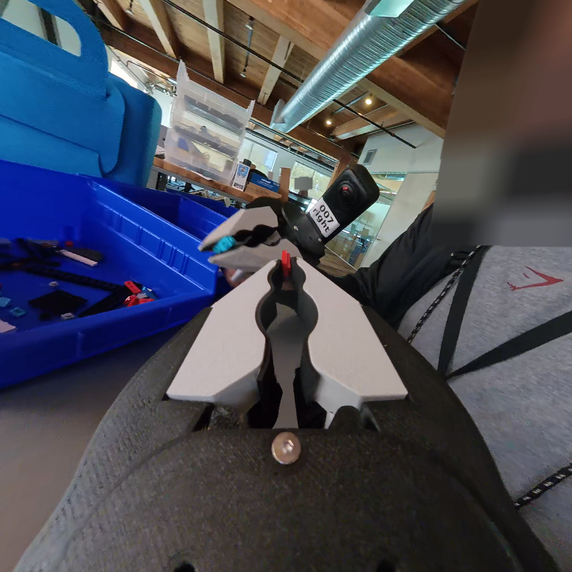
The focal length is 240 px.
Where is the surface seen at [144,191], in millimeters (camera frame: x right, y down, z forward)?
(-289, -192, 488)

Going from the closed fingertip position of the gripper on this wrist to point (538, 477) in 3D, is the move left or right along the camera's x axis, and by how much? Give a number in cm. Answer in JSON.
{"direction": "right", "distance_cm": 21.4}

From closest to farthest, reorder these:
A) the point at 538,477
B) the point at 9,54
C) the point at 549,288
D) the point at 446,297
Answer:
the point at 538,477 < the point at 549,288 < the point at 446,297 < the point at 9,54

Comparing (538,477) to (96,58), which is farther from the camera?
(96,58)

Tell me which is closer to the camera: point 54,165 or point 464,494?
point 464,494

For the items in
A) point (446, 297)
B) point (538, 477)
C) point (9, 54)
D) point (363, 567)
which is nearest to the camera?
point (363, 567)

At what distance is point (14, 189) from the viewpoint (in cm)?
31.2

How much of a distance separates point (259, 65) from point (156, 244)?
645.2 centimetres

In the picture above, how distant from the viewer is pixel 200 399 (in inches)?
2.51

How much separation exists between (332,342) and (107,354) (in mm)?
238

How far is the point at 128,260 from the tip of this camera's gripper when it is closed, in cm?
30.7

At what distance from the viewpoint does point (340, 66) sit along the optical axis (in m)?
2.60

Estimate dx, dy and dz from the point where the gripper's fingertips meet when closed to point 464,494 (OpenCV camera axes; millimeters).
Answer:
(32, 54, -108)

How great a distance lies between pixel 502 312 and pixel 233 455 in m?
0.32

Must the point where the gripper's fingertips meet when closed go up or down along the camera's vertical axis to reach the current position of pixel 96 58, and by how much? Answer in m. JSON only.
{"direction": "up", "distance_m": 0.335}

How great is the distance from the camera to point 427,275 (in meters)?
0.36

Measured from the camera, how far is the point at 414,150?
15.095ft

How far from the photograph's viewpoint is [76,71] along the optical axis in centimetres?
37.3

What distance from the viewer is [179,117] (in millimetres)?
1410

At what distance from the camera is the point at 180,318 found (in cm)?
26.7

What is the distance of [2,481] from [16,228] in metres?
0.34

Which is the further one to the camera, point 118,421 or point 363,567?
point 118,421

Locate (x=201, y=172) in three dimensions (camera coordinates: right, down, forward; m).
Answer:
(-0.537, -0.719, 1.526)

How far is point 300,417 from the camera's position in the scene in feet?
0.79

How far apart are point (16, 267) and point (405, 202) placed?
5306mm

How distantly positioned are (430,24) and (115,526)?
279.0cm

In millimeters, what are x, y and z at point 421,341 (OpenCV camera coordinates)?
(192, 79, 340)
